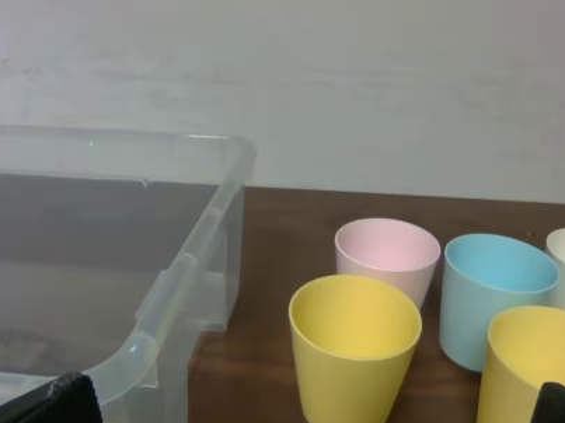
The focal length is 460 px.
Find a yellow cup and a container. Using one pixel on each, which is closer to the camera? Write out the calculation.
Yellow cup: pixel (355, 315), depth ≈ 29.2 cm
Container: pixel (52, 236), depth ≈ 39.5 cm
Compare the depths: 29.2 < 39.5
Closer: yellow cup
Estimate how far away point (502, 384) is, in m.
0.237
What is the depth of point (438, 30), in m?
0.483
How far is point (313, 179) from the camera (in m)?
0.595
